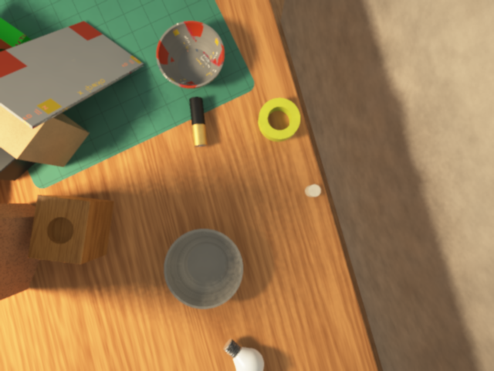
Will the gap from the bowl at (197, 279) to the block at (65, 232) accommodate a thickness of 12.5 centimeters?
no
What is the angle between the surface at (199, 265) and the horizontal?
0°
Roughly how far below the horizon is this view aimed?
87°
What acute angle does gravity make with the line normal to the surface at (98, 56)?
36°
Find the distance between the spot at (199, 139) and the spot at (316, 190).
16.7 centimeters
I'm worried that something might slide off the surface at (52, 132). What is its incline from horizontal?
90°
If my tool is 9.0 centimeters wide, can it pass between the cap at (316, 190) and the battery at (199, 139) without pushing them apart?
yes
